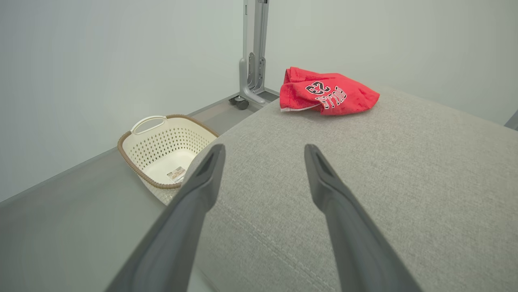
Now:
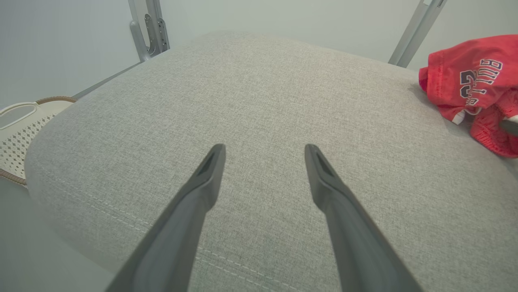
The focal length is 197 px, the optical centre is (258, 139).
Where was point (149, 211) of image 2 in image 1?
[311, 255]
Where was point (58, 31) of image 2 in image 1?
[191, 63]
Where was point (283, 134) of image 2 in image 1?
[434, 205]
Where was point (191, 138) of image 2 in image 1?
hidden
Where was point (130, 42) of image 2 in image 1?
[235, 75]
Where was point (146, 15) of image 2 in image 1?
[251, 53]
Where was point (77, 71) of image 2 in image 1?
[195, 95]
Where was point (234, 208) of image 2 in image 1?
hidden
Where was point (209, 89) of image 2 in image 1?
[347, 142]
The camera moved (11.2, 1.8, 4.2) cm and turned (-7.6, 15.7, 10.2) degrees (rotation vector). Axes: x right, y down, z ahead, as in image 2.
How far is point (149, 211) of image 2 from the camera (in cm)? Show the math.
In image 1: (311, 255)
Lens distortion: small
Without the rotation = (311, 255) rotated by (7.6, -15.7, -10.2) degrees = (270, 213)
Parallax in x = 270 - 149 = 121 px
Pixels from centre = 270 - 258 = 12 px
Depth = (focal length * move right - pixels from centre * move ahead) / parallax = (197 * 11.2 - 12 * 4.2) / 121 = (2206.4 - 50.4) / 121 = 2156 / 121 = 17.8 cm
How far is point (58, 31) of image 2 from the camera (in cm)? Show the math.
In image 1: (191, 63)
Lens distortion: too large to triangulate
Depth by eye: about 56.3 cm
